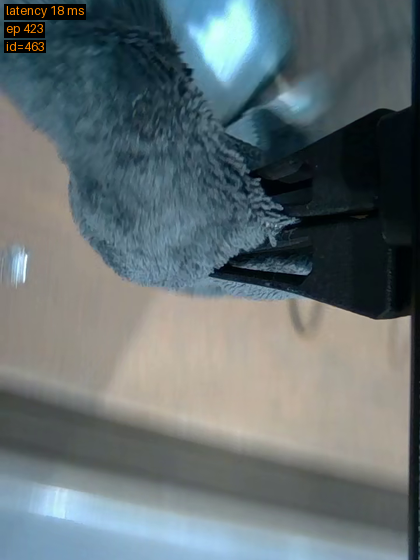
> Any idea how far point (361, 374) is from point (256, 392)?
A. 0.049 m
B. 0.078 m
B.
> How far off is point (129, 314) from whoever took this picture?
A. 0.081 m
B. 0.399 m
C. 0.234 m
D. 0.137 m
C.
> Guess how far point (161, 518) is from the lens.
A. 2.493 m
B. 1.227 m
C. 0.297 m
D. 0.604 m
C.
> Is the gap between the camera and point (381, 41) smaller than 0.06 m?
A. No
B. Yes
A.
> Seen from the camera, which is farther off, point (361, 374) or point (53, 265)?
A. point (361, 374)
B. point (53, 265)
A.
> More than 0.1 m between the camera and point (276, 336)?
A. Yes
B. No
A.
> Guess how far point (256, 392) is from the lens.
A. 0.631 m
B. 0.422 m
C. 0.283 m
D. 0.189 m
C.
